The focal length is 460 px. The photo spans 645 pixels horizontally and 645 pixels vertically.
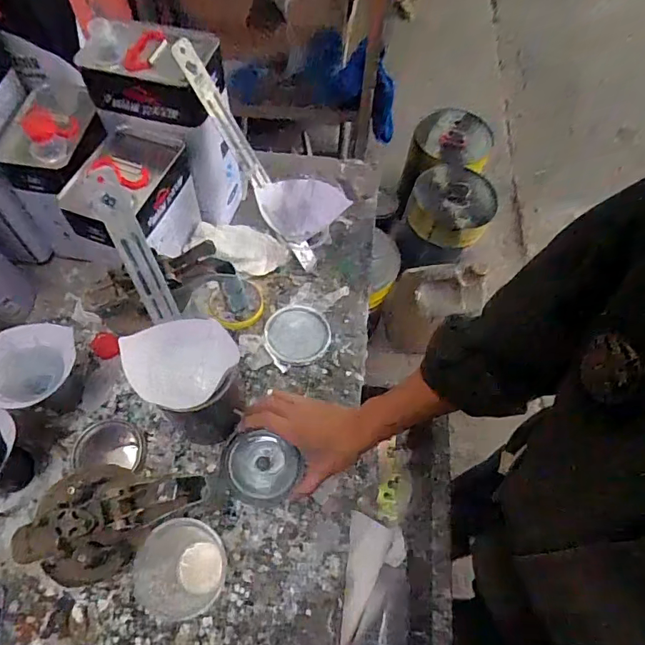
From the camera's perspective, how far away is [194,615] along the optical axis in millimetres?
483

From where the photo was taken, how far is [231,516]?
54.4cm

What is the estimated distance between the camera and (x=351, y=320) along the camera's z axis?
71.4 cm

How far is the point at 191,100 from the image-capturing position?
583 mm

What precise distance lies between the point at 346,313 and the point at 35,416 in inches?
18.65

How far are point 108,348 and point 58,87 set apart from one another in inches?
15.01

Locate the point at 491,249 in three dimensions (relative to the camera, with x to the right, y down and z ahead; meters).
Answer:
(0.613, -0.258, 1.803)

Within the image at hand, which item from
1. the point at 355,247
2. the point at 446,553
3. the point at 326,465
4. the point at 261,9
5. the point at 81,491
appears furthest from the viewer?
the point at 261,9

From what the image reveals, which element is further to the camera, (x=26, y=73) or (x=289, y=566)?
(x=26, y=73)

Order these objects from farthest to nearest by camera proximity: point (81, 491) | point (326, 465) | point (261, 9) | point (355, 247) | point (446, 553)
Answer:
point (261, 9)
point (355, 247)
point (446, 553)
point (326, 465)
point (81, 491)

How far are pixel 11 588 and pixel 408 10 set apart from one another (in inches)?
99.96

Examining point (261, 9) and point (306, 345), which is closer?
point (306, 345)

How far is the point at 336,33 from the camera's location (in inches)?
43.44

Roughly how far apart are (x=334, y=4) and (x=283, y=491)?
3.174ft

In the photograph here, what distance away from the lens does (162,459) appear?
1.882 ft

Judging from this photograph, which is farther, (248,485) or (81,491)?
(248,485)

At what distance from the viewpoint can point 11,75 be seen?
2.056 ft

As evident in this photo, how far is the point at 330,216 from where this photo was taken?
70.2cm

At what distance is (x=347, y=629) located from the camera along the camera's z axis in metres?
0.610

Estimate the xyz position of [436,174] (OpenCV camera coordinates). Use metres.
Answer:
(0.340, -0.442, 1.498)

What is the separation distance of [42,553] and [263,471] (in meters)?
0.249

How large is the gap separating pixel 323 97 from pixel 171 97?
62.0 centimetres

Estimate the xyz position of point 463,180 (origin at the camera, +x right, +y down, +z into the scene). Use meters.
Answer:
(0.421, -0.421, 1.495)
